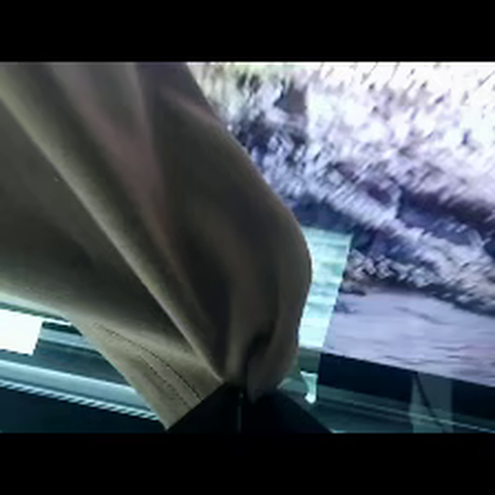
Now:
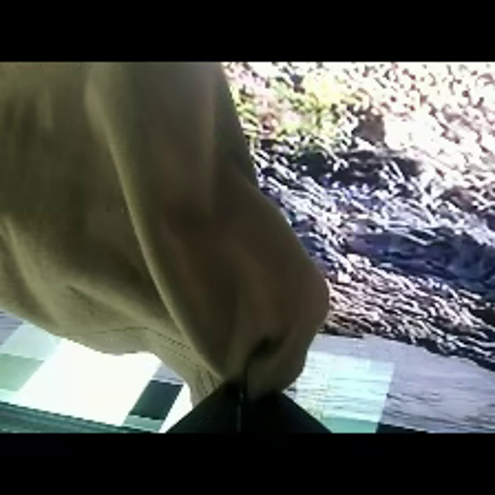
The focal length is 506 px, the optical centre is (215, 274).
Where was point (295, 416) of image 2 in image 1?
on the gripper
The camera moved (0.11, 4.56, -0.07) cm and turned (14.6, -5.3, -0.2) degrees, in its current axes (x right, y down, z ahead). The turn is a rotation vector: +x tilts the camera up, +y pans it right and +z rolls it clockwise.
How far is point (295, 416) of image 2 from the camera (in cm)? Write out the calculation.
Same point in image 1: it moves with the camera, so can't triangulate
Depth ≈ 12.5 cm
